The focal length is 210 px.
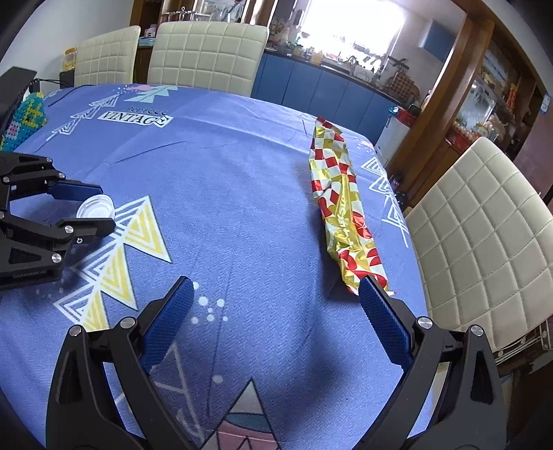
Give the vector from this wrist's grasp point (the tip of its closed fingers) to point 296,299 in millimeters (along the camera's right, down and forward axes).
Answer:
(14, 22, 25)

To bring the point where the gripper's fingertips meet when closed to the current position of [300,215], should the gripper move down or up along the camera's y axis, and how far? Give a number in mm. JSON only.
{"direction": "up", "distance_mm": 44}

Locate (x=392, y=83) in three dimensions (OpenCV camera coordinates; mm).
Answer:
(1736, -2054, 2322)

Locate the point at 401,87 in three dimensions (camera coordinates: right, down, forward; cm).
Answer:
(188.2, -201.7, 230.2)

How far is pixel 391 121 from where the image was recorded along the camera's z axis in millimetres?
1598

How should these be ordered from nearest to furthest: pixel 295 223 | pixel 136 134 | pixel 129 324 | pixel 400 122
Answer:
pixel 129 324 < pixel 295 223 < pixel 136 134 < pixel 400 122

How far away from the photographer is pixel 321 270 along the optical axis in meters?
0.177

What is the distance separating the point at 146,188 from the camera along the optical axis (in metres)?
0.186

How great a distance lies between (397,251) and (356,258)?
3.43 inches

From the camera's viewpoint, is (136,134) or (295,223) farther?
(136,134)

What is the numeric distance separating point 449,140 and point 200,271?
173.4 centimetres

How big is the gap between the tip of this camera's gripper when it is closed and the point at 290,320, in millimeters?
37

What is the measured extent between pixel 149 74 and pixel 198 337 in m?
0.802

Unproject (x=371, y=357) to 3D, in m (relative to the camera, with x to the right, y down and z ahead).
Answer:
(0.075, 0.107, 0.132)

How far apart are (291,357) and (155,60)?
0.841m

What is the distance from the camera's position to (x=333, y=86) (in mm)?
2286

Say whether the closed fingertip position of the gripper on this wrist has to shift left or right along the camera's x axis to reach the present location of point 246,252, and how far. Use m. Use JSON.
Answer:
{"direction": "left", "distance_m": 0.024}

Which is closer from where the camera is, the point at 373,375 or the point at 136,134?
the point at 373,375

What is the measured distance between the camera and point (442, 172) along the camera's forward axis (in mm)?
1203

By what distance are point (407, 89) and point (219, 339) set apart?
3.609 m

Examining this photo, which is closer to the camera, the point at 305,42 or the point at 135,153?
the point at 135,153

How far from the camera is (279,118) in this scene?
0.377m

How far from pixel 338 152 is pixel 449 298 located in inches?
13.51

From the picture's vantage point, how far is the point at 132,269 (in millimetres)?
132

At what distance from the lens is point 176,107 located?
0.323m

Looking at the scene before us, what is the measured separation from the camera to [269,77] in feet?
7.727

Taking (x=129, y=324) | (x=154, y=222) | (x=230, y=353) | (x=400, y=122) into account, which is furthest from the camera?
(x=400, y=122)
